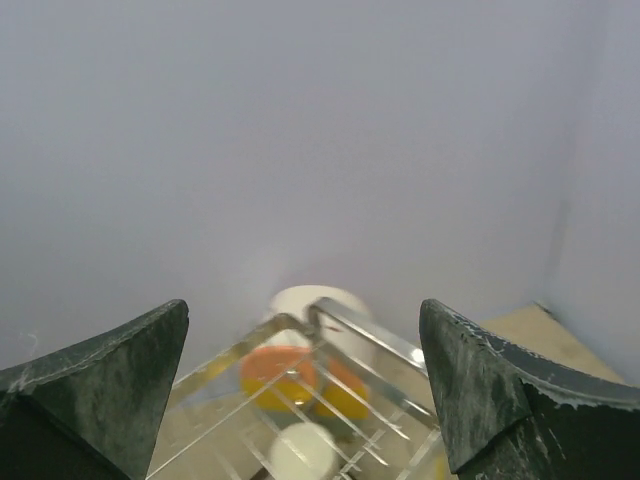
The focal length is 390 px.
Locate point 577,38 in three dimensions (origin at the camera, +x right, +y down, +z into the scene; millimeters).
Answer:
(460, -373, 701)

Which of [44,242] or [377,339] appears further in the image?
[44,242]

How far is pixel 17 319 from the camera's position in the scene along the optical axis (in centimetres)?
67.3

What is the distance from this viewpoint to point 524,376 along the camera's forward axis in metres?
0.077

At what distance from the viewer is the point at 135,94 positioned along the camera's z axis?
561mm

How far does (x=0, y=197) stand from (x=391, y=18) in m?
0.660

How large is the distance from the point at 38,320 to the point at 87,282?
116 mm

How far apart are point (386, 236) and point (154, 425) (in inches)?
27.57

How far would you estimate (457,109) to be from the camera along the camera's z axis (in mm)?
706

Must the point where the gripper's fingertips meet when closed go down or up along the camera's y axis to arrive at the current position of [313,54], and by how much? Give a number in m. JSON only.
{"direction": "up", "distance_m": 0.318}

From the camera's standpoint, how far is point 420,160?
734 mm

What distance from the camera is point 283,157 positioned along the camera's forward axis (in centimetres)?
66.4

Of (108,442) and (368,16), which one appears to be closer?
(108,442)

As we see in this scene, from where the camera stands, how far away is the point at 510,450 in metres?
0.079

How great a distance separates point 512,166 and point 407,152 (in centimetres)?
24.4

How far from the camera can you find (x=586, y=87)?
0.753 metres

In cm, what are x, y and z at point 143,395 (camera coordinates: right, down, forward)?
(-5.2, 4.3, 11.0)

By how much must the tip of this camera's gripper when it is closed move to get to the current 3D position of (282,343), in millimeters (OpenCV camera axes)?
(-60, 135, 475)

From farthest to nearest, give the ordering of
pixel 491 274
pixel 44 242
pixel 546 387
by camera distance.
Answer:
pixel 491 274
pixel 44 242
pixel 546 387

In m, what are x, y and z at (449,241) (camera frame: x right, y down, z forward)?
(0.269, -0.004, 0.839)

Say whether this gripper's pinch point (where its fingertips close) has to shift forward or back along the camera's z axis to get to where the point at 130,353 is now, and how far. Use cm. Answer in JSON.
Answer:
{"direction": "back", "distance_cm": 4.6}

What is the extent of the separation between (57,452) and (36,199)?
0.663 metres

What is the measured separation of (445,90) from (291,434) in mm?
628

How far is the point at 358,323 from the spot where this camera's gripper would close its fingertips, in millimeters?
276

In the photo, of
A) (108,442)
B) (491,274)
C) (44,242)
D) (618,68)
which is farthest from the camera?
(491,274)

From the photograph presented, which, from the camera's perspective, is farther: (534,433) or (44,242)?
(44,242)

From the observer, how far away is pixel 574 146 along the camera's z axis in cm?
80.9
